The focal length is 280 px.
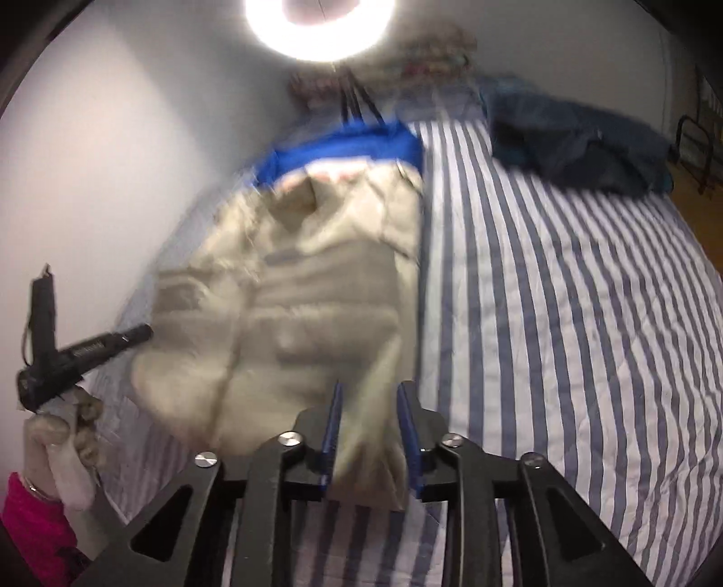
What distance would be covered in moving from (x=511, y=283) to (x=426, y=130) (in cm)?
36.5

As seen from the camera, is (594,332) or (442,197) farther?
(442,197)

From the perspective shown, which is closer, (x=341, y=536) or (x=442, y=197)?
(x=341, y=536)

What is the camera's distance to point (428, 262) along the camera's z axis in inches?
9.11

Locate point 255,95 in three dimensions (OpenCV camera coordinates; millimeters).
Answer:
(-353, -735, 680)

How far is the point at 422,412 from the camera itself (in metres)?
0.092

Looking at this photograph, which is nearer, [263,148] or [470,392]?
[470,392]

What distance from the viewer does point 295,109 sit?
0.879 metres

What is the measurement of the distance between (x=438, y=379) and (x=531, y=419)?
6.7cm

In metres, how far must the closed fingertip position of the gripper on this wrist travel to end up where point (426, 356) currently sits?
0.070

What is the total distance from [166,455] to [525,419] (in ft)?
0.981

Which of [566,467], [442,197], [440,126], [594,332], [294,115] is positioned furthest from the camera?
[294,115]

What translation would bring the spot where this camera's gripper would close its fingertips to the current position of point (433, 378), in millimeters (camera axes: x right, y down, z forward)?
(47, 8, 44)

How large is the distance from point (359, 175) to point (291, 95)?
90.6 cm

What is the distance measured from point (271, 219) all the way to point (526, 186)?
0.990 ft

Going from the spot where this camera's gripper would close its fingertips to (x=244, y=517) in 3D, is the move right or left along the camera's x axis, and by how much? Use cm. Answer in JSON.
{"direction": "left", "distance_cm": 2.6}

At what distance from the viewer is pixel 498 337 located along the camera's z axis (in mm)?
175

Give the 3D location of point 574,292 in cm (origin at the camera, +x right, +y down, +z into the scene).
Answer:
(16.9, -1.4, 17.0)

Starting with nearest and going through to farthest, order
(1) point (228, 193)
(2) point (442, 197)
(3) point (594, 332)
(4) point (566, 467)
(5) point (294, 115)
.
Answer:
(4) point (566, 467)
(3) point (594, 332)
(2) point (442, 197)
(1) point (228, 193)
(5) point (294, 115)

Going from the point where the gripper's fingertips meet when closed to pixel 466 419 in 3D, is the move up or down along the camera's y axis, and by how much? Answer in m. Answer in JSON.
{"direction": "down", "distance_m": 0.030}

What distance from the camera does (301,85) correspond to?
813 mm

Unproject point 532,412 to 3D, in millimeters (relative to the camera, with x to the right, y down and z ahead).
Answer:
(107, 63, 138)

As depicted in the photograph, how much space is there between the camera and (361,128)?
0.414 m

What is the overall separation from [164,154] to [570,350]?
0.808 meters

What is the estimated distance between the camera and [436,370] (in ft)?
0.575

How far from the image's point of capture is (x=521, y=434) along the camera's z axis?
0.133 metres

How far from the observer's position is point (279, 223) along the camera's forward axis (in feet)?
0.972
